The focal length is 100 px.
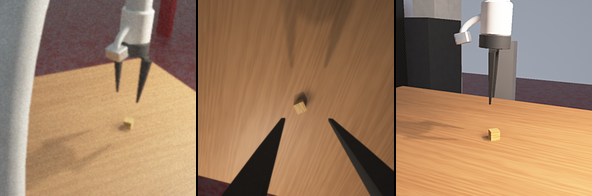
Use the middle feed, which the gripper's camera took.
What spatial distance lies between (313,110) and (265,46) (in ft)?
0.592

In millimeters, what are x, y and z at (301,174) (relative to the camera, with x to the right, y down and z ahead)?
(15, 226, 288)

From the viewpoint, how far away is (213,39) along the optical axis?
0.684 feet

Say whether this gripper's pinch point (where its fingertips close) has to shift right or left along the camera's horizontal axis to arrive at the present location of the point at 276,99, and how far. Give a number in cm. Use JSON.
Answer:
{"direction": "left", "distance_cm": 6.3}

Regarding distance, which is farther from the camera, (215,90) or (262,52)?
(215,90)

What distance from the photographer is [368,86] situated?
0.734 ft

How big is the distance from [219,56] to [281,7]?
16.7 centimetres

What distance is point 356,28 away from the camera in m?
0.197

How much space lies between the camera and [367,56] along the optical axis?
20.9 cm

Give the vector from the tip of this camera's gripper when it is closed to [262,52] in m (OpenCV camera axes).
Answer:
(-0.088, -0.130, 0.069)

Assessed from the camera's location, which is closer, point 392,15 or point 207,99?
point 392,15

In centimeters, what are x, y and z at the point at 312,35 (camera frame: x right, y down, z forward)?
(3.5, -12.9, 20.2)

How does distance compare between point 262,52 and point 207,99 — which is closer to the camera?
point 262,52

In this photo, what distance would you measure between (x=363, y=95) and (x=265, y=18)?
27.2 cm

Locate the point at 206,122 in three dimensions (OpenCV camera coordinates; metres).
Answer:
(-0.236, 0.066, 0.256)

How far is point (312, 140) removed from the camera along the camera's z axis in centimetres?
26.0

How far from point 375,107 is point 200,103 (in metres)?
0.429

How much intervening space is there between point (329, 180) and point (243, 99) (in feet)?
1.113

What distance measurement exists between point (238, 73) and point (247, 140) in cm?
17.7

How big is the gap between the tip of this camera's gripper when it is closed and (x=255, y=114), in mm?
158

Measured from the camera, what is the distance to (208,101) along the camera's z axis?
9.51 inches

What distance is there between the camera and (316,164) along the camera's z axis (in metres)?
0.278

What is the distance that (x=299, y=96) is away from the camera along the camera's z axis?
0.233 m

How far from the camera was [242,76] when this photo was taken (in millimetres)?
226
